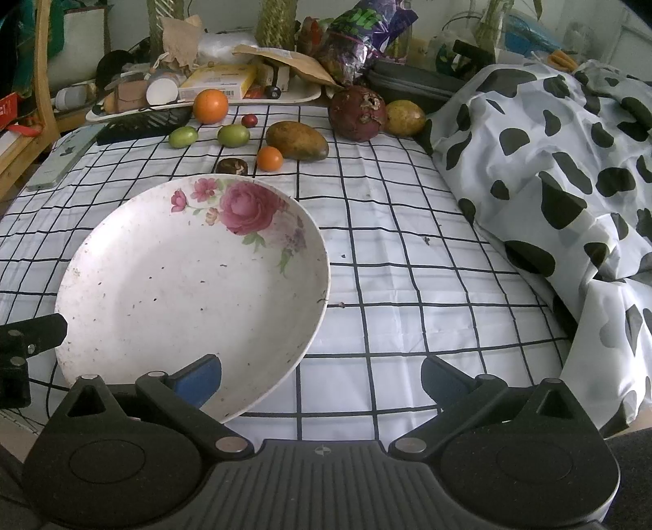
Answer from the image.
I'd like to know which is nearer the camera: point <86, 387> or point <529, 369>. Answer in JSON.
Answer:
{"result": "point <86, 387>"}
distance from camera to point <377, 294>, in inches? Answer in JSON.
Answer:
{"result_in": 9.1}
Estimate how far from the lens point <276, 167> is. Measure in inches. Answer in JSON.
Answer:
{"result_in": 12.0}
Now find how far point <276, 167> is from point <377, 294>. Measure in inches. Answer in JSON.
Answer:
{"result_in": 6.9}
